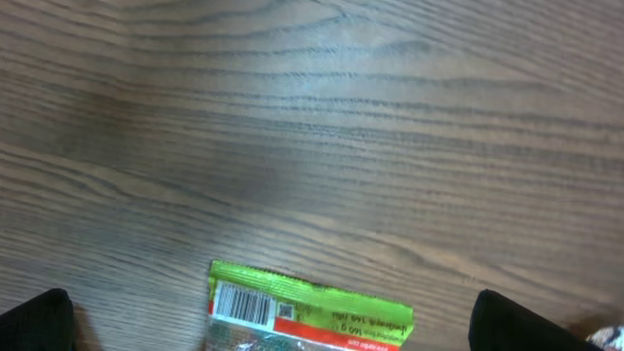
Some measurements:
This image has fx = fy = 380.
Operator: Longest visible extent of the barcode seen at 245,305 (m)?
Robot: 0.033 metres
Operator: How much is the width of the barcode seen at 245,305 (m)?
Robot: 0.018 metres
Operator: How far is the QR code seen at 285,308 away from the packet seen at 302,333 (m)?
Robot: 0.017 metres
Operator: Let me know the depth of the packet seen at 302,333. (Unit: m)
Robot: 0.230 metres
